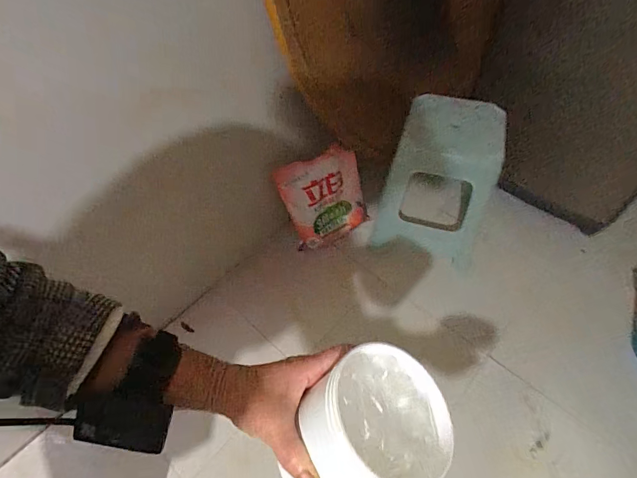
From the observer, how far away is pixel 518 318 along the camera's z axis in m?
1.088

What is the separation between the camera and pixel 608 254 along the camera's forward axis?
127.8 centimetres

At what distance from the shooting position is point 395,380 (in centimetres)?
33.3

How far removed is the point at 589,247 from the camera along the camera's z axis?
130.7 centimetres

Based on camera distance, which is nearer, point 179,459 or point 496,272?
point 179,459

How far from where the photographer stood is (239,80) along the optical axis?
0.865 m

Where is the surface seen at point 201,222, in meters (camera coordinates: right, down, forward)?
(-0.396, -0.057, 1.253)

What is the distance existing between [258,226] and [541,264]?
0.924 m

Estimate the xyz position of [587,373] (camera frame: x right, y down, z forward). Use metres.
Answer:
(0.709, 0.354, 0.977)

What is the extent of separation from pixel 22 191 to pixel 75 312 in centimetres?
95.2

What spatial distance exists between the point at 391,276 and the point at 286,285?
361mm

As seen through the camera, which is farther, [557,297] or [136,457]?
[557,297]

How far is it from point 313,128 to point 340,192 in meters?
0.291

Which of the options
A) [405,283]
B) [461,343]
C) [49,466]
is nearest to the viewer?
[49,466]

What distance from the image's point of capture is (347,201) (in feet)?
4.343

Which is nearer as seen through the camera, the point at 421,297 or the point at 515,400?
the point at 515,400

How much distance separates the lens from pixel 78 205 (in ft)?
3.575

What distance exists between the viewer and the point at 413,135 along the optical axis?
3.538ft

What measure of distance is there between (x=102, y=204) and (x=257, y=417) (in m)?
1.029

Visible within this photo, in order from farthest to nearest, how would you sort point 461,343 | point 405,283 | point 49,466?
point 405,283 → point 461,343 → point 49,466

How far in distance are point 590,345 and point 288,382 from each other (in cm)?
103.9

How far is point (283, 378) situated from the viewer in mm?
340

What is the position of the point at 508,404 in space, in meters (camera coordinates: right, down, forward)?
(0.499, 0.435, 0.975)
